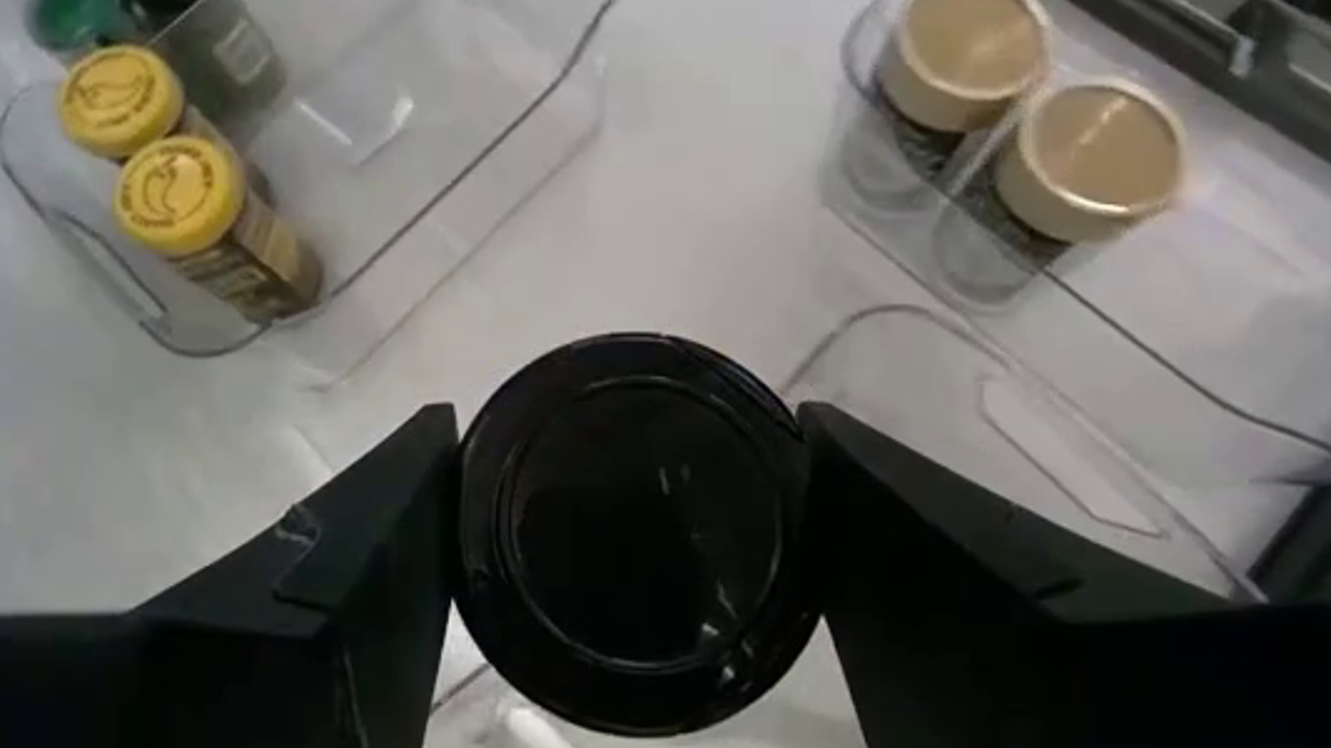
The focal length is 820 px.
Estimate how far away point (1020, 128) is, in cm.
30.3
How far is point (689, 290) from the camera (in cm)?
41.1
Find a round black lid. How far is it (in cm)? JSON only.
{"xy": [634, 524], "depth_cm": 9.1}
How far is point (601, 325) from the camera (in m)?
0.41
